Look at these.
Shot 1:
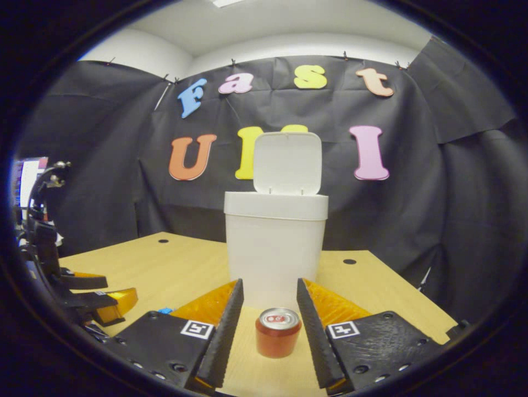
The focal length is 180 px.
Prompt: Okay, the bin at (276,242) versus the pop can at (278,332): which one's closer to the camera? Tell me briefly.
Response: The pop can is in front.

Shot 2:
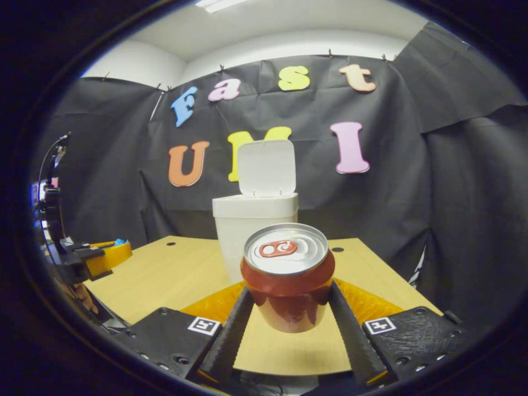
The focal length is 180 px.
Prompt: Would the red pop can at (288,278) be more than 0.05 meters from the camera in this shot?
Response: Yes

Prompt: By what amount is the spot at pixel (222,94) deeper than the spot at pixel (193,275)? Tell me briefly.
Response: 0.430 meters more distance.

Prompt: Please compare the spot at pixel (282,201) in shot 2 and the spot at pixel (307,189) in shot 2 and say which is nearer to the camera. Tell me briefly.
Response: The spot at pixel (282,201) in shot 2.

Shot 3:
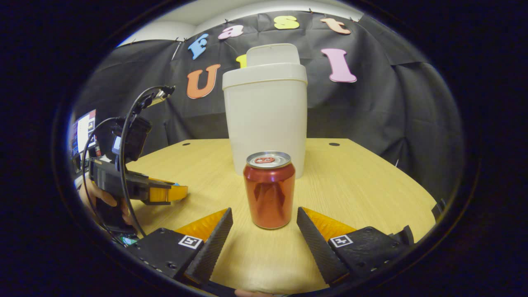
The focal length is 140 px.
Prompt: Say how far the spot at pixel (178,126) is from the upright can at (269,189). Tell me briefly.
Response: It comes to 1.087 meters.

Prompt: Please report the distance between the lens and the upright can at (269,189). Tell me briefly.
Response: Maybe 0.140 meters.

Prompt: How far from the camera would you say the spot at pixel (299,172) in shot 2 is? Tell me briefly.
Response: 0.830 meters from the camera.

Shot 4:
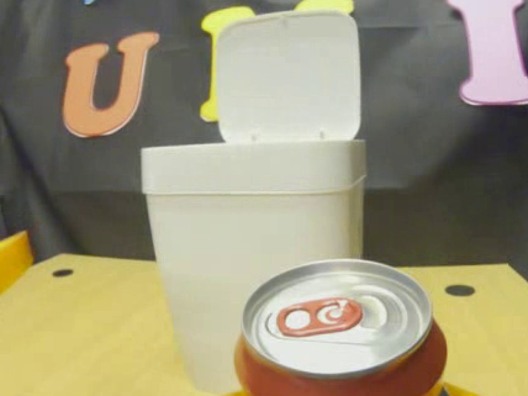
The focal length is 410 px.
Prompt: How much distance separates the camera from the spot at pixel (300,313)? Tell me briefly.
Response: It's 0.107 meters away.

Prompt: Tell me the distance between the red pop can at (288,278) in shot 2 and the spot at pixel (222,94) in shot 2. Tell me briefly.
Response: That's roughly 1.246 meters.

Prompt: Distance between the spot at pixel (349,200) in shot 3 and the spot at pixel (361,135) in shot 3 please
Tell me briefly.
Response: Best guess: 0.614 meters.

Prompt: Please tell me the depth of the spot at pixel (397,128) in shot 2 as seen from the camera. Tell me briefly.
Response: I'd estimate 0.643 meters.

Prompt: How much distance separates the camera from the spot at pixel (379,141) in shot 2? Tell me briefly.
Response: It's roughly 0.691 meters from the lens.

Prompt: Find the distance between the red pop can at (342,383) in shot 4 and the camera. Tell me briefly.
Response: Roughly 0.085 meters from the viewpoint.

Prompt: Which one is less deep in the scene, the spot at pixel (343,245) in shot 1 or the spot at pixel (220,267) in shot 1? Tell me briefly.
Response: The spot at pixel (220,267) in shot 1 is in front.

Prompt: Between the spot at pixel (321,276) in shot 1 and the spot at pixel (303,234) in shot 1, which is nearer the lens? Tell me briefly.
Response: The nearer one is the spot at pixel (303,234) in shot 1.

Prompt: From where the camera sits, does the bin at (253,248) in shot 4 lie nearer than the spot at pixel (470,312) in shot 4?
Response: Yes

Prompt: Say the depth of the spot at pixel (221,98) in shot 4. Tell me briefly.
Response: Estimated at 0.512 meters.

